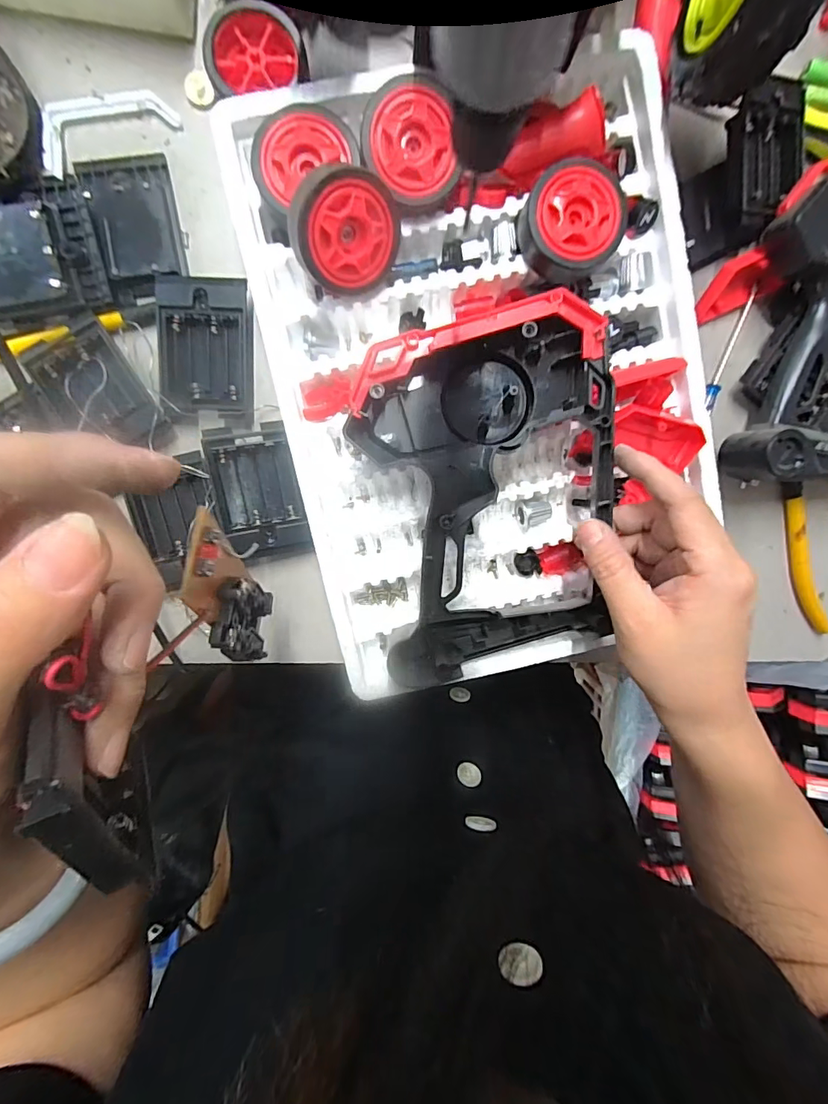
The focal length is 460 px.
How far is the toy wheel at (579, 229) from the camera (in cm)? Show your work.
Edge pixels: (570, 158), (570, 284)
True size ≈ 7.3 cm
Size in the image = 284 - 158 = 126 px
Distance from the camera = focal length · true size / size in the image = 460 · 7.3 / 126 = 26.7 cm
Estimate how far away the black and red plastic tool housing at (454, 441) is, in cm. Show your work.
Edge pixels: (459, 318), (457, 680)
True size ≈ 21.1 cm
Size in the image = √((459 - 457)² + (680 - 318)²) = 362 px
Distance from the camera = focal length · true size / size in the image = 460 · 21.1 / 362 = 26.8 cm
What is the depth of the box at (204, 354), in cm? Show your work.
Edge pixels: (196, 277), (196, 414)
True size ≈ 8.6 cm
Size in the image = 414 - 277 = 137 px
Distance from the camera = focal length · true size / size in the image = 460 · 8.6 / 137 = 28.9 cm
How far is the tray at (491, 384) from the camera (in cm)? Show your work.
Edge pixels: (411, 67), (530, 667)
True size ≈ 36.7 cm
Size in the image = √((530 - 411)² + (667 - 67)²) = 612 px
Distance from the camera = focal length · true size / size in the image = 460 · 36.7 / 612 = 27.6 cm
